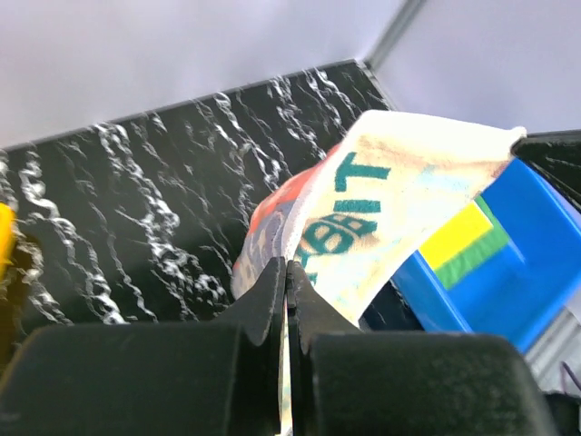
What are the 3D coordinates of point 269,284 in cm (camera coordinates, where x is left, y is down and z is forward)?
(0.7, 1.9, 10.7)

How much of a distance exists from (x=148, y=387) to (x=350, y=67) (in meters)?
0.92

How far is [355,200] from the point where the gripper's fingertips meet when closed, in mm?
103

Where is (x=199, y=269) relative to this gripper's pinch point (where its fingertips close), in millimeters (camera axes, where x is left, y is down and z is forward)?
(141, 55, 397)

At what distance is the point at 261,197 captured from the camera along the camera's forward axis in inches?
24.83

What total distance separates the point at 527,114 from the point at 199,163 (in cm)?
63.7

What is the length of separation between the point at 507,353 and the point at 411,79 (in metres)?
0.93

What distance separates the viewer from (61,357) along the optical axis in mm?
32

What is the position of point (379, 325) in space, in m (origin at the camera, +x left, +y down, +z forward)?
(-0.152, 0.180, 0.608)

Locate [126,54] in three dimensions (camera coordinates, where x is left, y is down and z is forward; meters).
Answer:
(0.235, -0.237, 0.499)

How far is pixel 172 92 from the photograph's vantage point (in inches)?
24.31

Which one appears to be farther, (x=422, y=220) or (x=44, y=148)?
(x=44, y=148)

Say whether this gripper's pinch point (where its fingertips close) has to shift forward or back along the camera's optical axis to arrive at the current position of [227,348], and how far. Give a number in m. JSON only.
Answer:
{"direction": "back", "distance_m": 0.113}

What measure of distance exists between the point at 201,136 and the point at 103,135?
0.518ft

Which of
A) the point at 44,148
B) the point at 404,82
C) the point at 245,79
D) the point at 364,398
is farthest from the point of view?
the point at 404,82

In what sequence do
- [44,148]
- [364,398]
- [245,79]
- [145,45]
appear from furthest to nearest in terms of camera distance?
[245,79], [44,148], [145,45], [364,398]

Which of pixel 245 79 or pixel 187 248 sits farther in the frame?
pixel 245 79

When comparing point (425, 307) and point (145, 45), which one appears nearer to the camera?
point (145, 45)

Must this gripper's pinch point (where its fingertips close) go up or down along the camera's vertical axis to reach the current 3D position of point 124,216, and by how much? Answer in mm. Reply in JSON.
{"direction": "up", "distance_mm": 26}

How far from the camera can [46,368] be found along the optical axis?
0.03 metres

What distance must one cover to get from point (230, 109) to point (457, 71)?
49.4 centimetres

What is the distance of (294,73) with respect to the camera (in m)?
0.78

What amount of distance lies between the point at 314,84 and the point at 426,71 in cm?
26.4

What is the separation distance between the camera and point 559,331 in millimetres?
736

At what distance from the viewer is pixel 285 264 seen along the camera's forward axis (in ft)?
0.43

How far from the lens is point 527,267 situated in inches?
29.70

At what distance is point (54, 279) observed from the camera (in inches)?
18.80
